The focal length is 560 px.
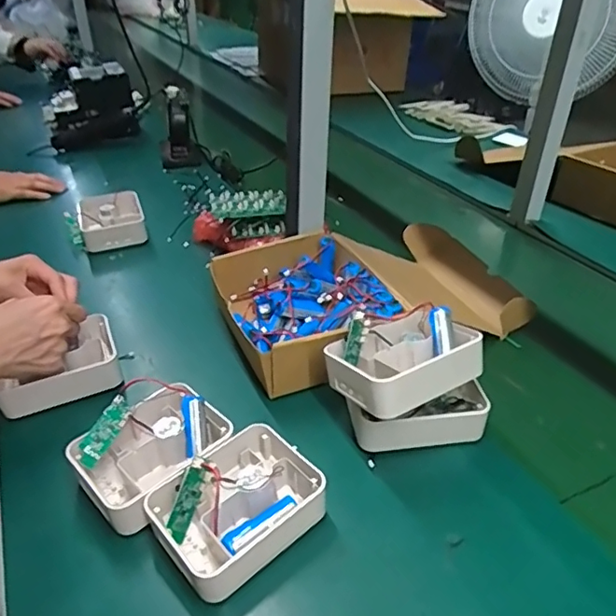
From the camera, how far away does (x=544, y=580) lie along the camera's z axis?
1.432 feet

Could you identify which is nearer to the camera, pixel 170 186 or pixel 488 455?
pixel 488 455

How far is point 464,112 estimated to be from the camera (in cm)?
150.5

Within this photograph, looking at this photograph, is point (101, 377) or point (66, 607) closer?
point (66, 607)

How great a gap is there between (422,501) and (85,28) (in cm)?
233.0

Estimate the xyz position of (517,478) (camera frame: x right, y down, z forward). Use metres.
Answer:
(0.195, 0.159, 0.521)

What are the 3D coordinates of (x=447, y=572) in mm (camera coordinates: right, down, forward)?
(110, 209, 440)

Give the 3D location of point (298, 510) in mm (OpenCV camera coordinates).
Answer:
(-8, 161, 445)

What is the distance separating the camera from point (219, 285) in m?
0.700

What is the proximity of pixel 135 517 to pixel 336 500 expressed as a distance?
0.173 metres

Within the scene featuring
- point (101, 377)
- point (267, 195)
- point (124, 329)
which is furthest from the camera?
point (267, 195)

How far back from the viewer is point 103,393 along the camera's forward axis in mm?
613

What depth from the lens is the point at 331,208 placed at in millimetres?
902

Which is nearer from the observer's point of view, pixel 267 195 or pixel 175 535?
pixel 175 535

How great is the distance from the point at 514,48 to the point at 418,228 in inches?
34.04

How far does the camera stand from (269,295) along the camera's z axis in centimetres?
70.8

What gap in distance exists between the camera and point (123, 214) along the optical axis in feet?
3.030

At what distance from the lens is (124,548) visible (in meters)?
0.471

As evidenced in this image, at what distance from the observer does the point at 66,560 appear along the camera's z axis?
462mm

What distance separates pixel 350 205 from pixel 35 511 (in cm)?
63.5

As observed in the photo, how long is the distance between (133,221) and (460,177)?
70.1 centimetres

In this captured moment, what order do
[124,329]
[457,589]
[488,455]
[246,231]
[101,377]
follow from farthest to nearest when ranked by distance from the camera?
[246,231], [124,329], [101,377], [488,455], [457,589]

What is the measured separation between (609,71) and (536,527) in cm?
122.2
